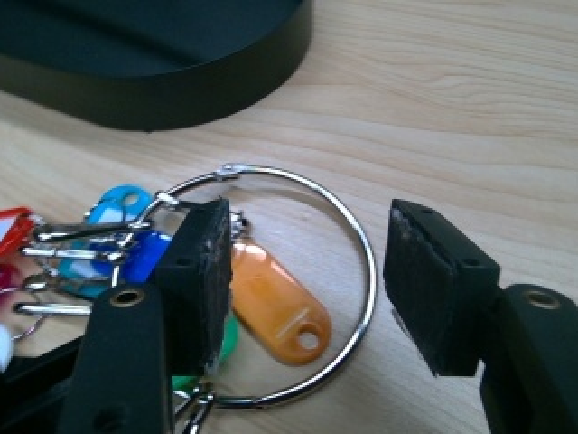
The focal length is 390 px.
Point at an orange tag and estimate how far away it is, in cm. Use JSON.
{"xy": [279, 311], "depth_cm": 12.6}
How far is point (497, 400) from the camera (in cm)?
6.5
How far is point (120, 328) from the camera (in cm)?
6.0
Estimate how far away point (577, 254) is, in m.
0.137
